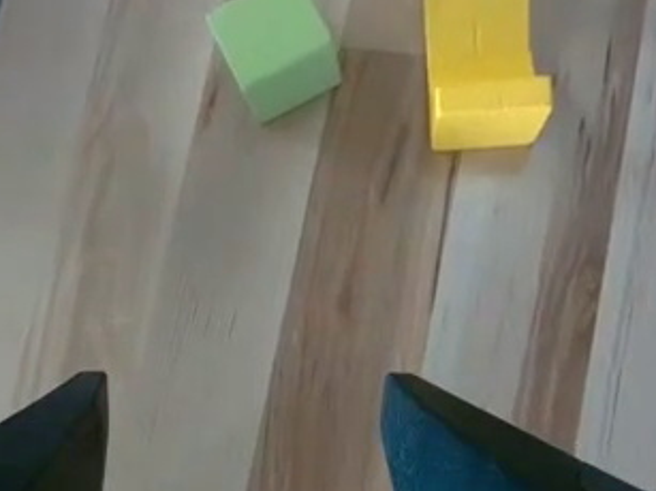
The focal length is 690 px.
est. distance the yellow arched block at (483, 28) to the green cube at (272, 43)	2.6 in
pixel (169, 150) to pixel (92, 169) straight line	1.2 in
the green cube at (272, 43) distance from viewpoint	8.4 in
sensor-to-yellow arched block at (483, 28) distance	9.0 in
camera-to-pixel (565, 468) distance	3.1 in
